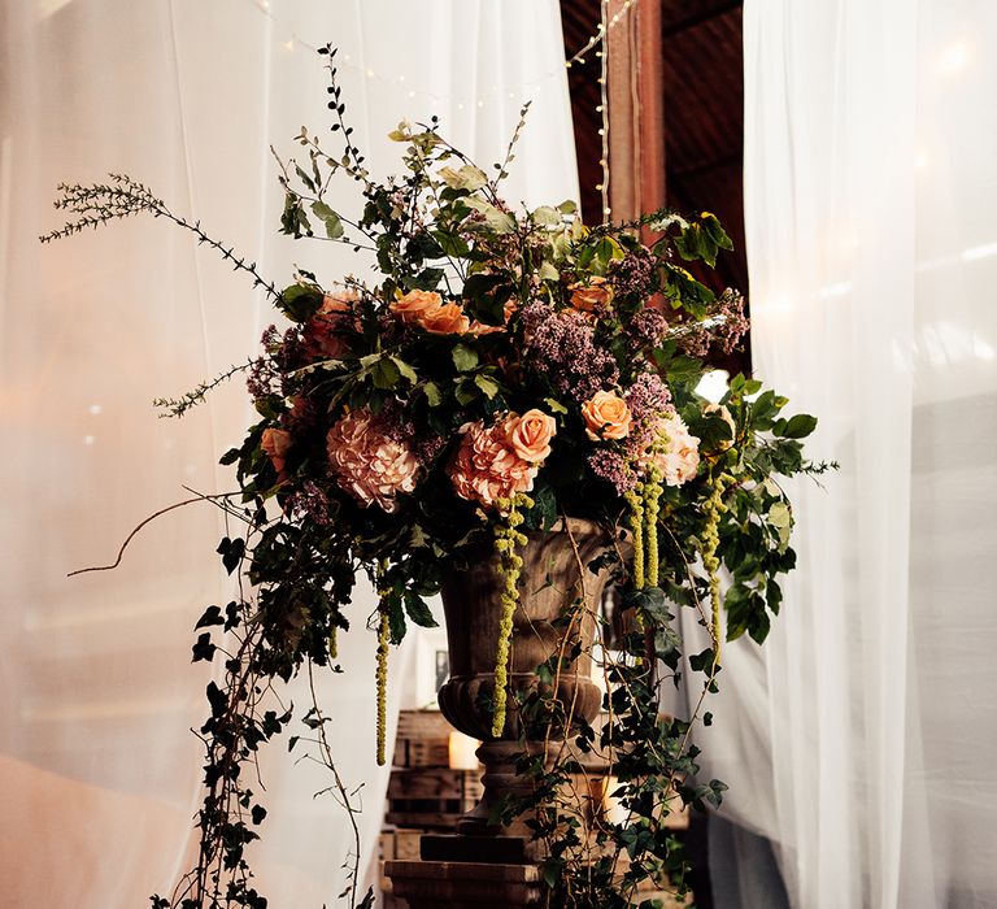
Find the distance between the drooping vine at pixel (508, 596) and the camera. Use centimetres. The depth is 254.6 cm.
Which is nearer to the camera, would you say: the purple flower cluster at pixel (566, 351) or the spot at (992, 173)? the purple flower cluster at pixel (566, 351)
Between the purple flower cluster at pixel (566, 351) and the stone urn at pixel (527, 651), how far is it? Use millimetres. Looks like 471 mm.
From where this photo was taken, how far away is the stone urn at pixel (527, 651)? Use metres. I'd estimate 2.686 m.
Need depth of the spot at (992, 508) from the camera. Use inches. Depth: 134.1 in.
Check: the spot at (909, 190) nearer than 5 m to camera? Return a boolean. true
